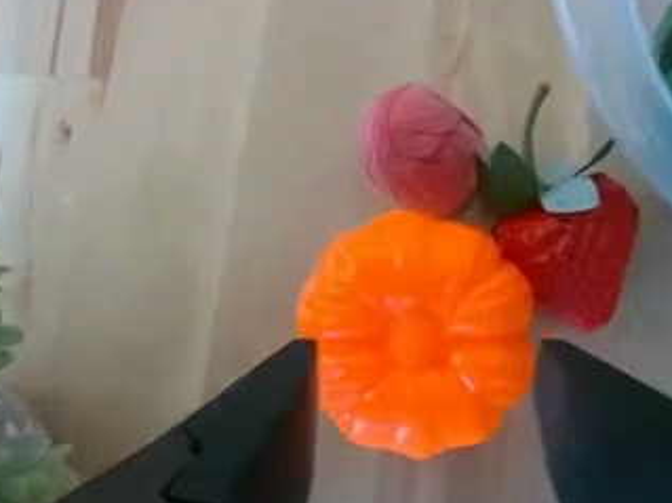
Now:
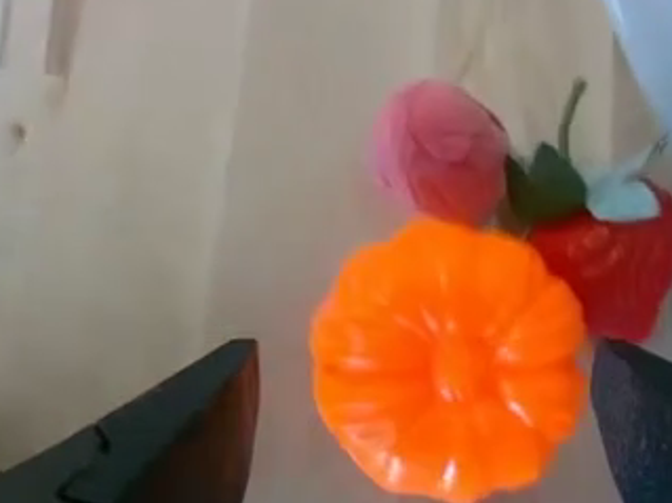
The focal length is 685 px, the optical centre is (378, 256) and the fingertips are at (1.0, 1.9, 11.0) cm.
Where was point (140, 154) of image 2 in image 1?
[166, 150]
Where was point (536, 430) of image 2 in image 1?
[478, 395]
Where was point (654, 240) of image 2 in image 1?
[600, 230]
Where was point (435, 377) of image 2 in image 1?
[391, 347]
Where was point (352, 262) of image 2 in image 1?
[331, 245]
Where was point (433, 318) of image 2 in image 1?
[389, 296]
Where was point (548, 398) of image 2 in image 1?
[488, 368]
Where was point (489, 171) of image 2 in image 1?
[458, 167]
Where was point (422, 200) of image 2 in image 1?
[398, 192]
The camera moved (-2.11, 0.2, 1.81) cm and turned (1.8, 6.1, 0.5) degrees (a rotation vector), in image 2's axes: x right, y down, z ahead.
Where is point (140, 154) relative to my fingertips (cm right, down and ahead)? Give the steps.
In image 1: (166, 150)
Lens distortion: small
Without the rotation = (166, 150) rotated by (-1.8, -6.1, -0.5) degrees = (83, 170)
Parallax in x = 83 - 140 = -57 px
Pixels from centre = 83 - 378 = -295 px
Depth = (focal length * move right - pixels from centre * move ahead) / parallax = (685 * (-2.11) - (-295) * 1.81) / (-57) = (-1445.35 - (-533.95)) / (-57) = -911.4 / (-57) = 16.0 cm
Right of the camera = (x - centre x) * depth / focal length = (140 - 378) * 16.0 / 685 = -5.6 cm
Down from the camera = (y - centre y) * depth / focal length = (154 - 256) * 16.0 / 685 = -2.4 cm
Offset = (right, down, depth) - fingertips = (-5.6, -2.4, 16.0) - (1.0, 1.9, 11.0) = (-6.6, -4.3, 5.0) cm
Between the fingers? no
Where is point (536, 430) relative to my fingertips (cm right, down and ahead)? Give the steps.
In image 1: (478, 395)
Lens distortion: small
Without the rotation = (478, 395) rotated by (-1.8, -6.1, -0.5) degrees = (406, 416)
Parallax in x = 406 - 536 = -130 px
Pixels from centre = 406 - 378 = 28 px
Depth = (focal length * move right - pixels from centre * move ahead) / parallax = (685 * (-2.11) - 28 * 1.81) / (-130) = (-1445.35 - 50.68) / (-130) = -1496.03 / (-130) = 11.5 cm
Right of the camera = (x - centre x) * depth / focal length = (536 - 378) * 11.5 / 685 = 2.7 cm
Down from the camera = (y - centre y) * depth / focal length = (430 - 256) * 11.5 / 685 = 2.9 cm
Offset = (right, down, depth) - fingertips = (2.7, 2.9, 11.5) - (1.0, 1.9, 11.0) = (1.7, 1.0, 0.5) cm
Between the fingers? maybe
